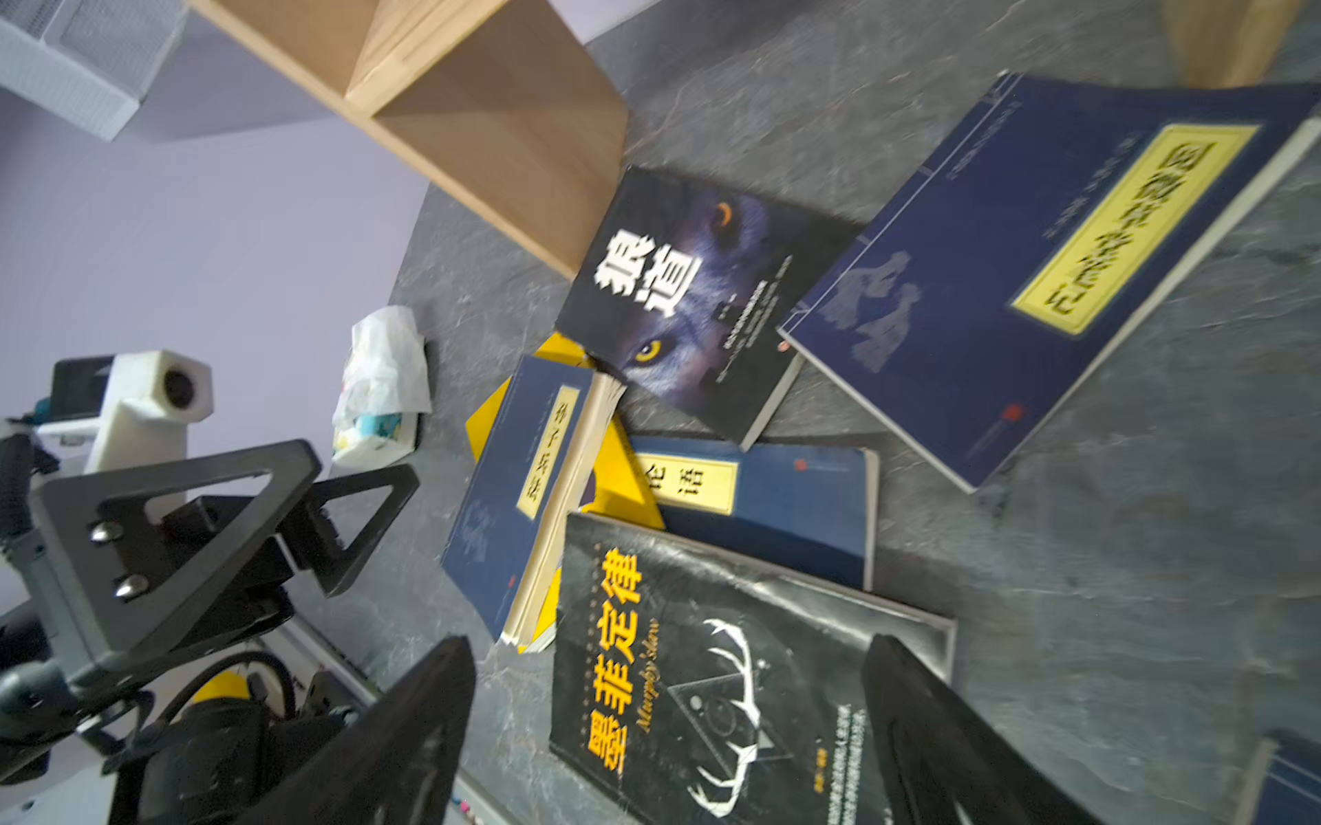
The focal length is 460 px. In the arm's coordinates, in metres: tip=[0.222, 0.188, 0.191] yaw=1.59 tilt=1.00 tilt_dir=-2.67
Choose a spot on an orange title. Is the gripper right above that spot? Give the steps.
Orange title: at (616, 658)
Going straight down, the gripper lands at: (843, 628)
Offset right in the picture ≈ -0.136 m
Offset up in the picture ≈ -0.018 m
Picture right, in the arm's axes = (cos(yaw), sin(yaw)) = (cos(1.59), sin(1.59)) = (-0.019, 1.000)
Picture up, in the arm's axes = (-sin(yaw), cos(yaw)) = (-1.000, -0.019)
Move = offset right × picture right + offset up × picture up = -0.136 × (-0.019, 1.000) + (-0.018) × (-1.000, -0.019) = (0.021, -0.136) m
New position = tip + move = (0.222, 0.188) + (0.021, -0.136) = (0.243, 0.052) m
Distance to move = √(0.021² + (-0.136)²) = 0.138 m
Lined up (within 0.02 m)? 0.138 ≥ 0.02, so no
